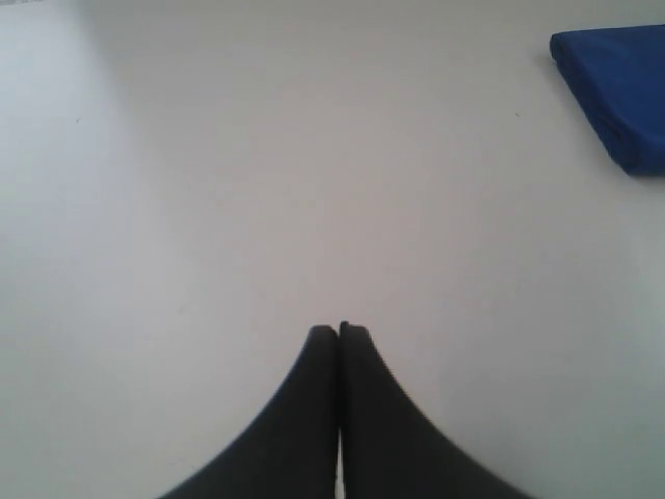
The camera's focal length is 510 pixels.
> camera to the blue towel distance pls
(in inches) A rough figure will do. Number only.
14
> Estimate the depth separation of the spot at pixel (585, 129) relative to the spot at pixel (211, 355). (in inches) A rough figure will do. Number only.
4
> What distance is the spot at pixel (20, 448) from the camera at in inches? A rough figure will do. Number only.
9
